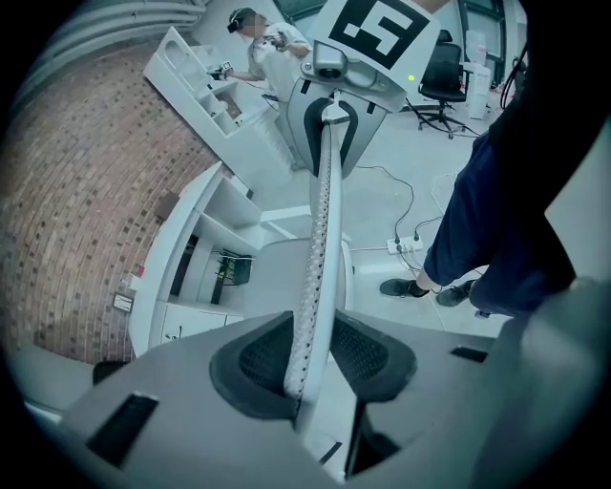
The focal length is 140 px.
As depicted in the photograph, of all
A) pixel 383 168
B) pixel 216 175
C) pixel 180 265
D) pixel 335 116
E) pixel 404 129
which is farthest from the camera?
pixel 335 116

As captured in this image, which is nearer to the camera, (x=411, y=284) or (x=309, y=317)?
(x=309, y=317)

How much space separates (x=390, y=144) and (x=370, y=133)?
1.655 metres

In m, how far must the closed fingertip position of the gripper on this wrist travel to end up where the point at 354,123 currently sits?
0.187

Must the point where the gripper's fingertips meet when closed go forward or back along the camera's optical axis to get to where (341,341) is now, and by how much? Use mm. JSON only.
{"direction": "back", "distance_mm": 27}

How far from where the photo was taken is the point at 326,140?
14.2cm

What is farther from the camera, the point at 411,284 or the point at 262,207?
the point at 262,207

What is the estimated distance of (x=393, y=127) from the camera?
135.6 cm

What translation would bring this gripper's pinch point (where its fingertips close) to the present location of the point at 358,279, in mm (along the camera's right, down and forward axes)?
(301, 176, 732)

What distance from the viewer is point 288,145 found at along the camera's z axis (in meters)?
1.368

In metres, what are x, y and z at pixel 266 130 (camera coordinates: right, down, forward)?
(-0.391, -1.062, 1.142)

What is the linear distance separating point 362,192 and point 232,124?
1.515m

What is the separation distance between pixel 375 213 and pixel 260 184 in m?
1.386

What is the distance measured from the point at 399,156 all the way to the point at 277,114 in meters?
1.233

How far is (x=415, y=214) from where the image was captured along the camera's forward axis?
86.3 cm

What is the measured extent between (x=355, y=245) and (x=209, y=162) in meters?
1.655

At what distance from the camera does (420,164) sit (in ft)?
3.303

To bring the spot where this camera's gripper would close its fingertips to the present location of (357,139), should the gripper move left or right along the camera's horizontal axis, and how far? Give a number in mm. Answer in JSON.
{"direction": "right", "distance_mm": 46}

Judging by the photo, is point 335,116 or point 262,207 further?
point 335,116

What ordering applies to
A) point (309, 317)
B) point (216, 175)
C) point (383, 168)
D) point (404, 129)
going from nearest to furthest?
point (309, 317), point (216, 175), point (383, 168), point (404, 129)

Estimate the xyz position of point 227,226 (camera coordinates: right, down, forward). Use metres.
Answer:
(-0.811, -0.153, 1.342)

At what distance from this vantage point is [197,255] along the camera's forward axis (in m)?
1.012

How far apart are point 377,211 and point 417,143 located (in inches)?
41.06

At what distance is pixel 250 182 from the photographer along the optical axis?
5.416ft

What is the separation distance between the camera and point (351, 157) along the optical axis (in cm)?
14.8

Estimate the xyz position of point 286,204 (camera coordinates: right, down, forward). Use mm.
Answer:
(-216, -379, 1435)

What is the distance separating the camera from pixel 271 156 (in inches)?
51.68
